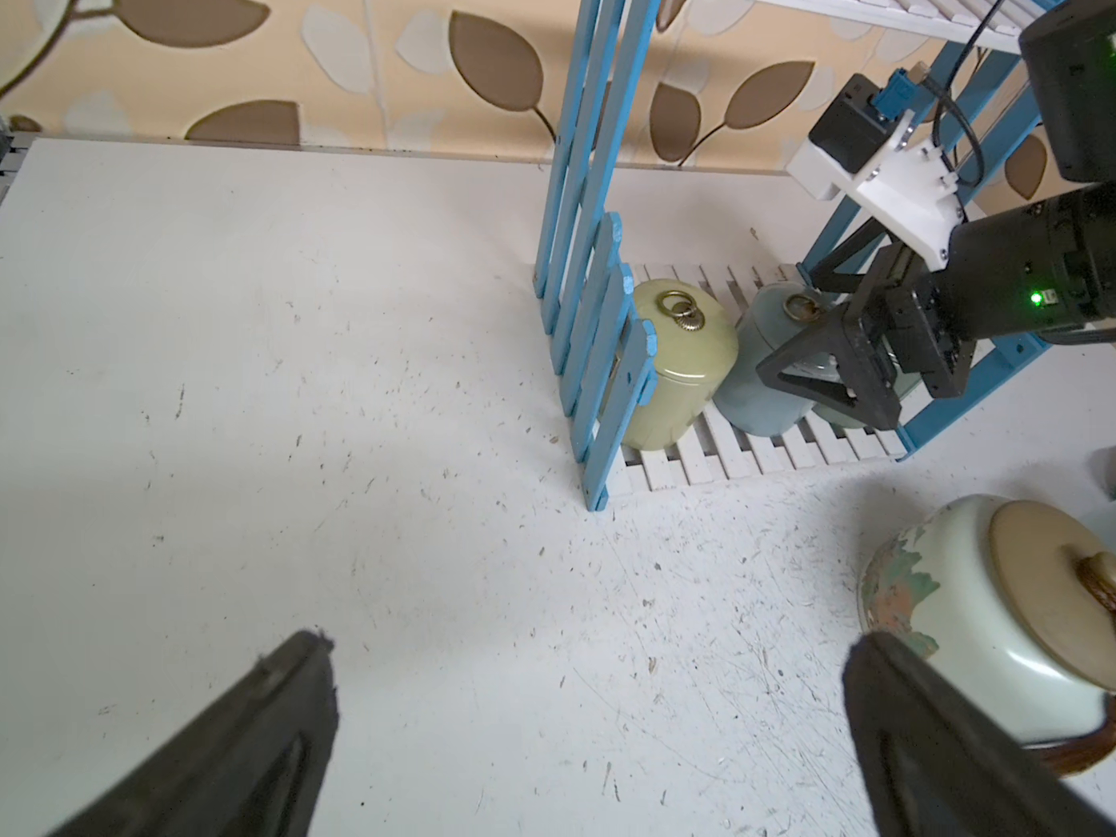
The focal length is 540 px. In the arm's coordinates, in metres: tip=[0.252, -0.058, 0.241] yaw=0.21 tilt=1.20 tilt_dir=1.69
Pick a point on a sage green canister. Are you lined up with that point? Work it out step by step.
Sage green canister: at (695, 334)
Going straight down, the gripper lands at: (482, 784)
Offset right in the image: about 0.093 m
Offset up in the image: about 0.199 m
Image right, in the arm's axes = (cos(yaw), sin(yaw)) = (cos(0.21), sin(0.21)) = (0.978, 0.208)
Image up, in the arm's axes = (-sin(yaw), cos(yaw)) = (-0.208, 0.978)
Move = offset right * image right + offset up * image up = 0.093 * (0.978, 0.208) + 0.199 * (-0.208, 0.978) = (0.050, 0.214) m
Goal = tip + move = (0.252, -0.058) + (0.050, 0.214) = (0.302, 0.156) m
Distance to move = sqrt(0.050^2 + 0.214^2) = 0.220 m
Lined up (within 0.02 m)? 0.220 >= 0.02, so no
